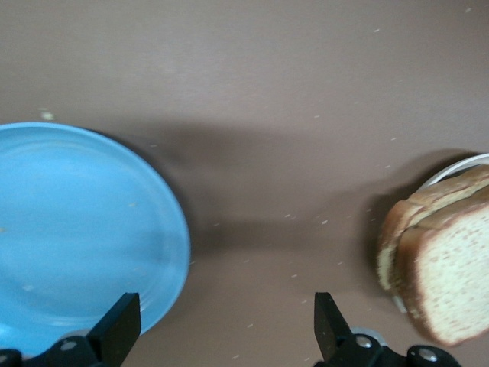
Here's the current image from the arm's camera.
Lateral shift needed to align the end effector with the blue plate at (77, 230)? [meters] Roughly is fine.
Left: 0.13 m.
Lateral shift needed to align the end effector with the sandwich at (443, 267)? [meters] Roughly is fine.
Right: 0.17 m.
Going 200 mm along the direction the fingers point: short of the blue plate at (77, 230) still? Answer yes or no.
No.
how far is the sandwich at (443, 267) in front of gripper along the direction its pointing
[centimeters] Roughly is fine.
8 cm.
